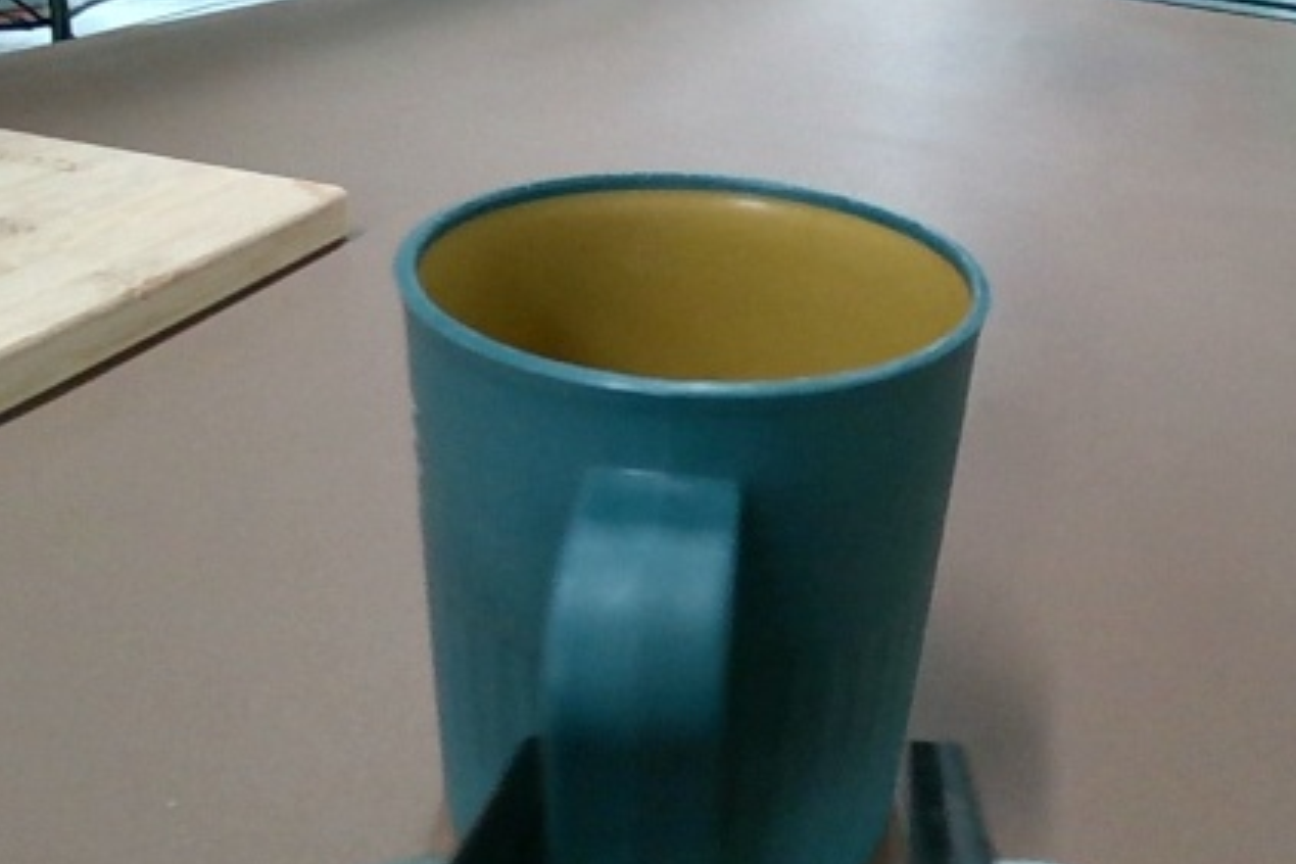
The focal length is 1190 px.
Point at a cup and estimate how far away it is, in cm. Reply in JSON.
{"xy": [709, 712], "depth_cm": 12.1}
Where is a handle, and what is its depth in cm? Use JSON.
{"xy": [641, 605], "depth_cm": 11.8}
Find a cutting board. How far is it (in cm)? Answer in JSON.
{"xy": [7, 258], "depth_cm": 33.3}
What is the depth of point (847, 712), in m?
0.163
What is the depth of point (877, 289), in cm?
18.9
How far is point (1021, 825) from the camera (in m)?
0.202
